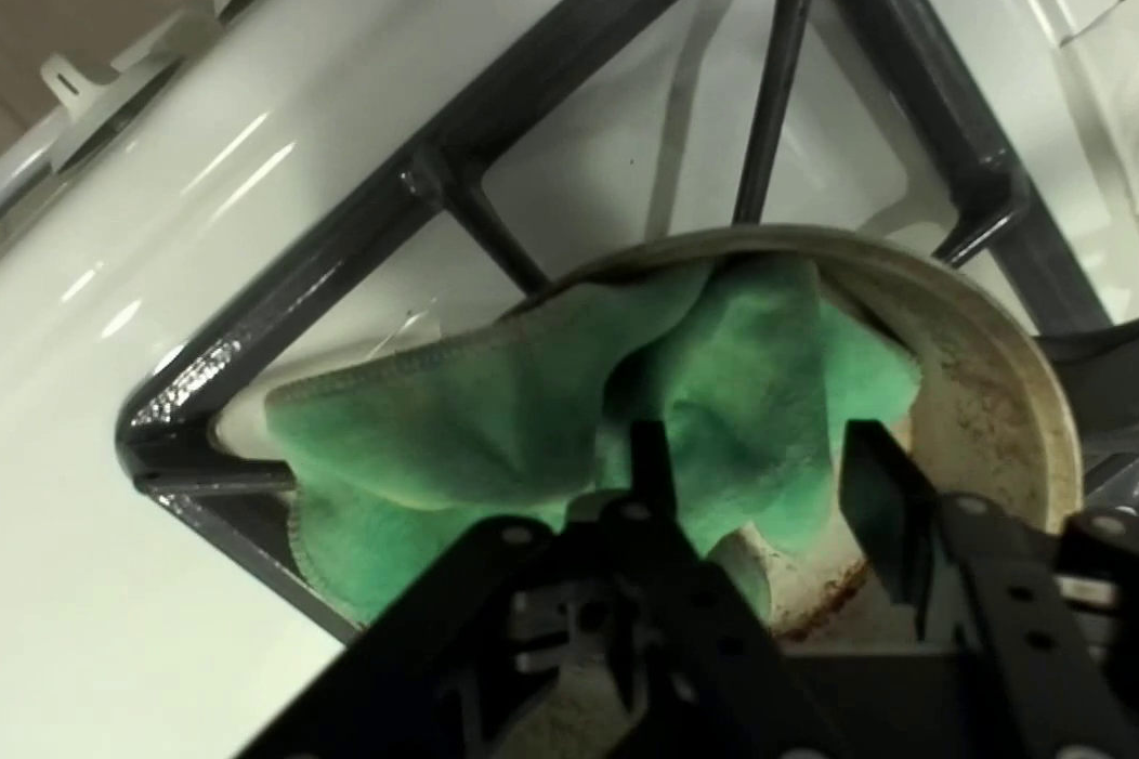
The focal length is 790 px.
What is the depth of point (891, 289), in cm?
18.3
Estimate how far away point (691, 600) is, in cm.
9.6
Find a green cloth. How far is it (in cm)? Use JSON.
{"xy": [466, 430], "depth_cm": 15.2}
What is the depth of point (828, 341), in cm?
19.6
